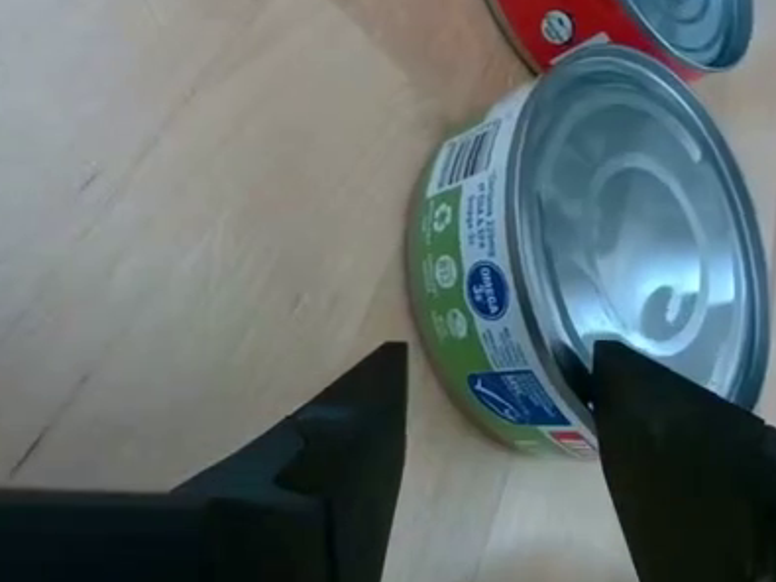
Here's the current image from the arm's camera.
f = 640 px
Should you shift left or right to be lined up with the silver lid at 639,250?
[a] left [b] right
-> [b] right
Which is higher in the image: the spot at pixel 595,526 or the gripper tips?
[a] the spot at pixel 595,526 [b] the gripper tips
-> [b] the gripper tips
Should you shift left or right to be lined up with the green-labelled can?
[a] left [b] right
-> [b] right
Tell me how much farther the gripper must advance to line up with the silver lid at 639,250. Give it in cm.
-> 2.1 cm
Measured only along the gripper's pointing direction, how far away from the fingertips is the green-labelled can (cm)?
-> 1.4 cm
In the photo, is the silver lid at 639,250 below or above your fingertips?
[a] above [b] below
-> [a] above
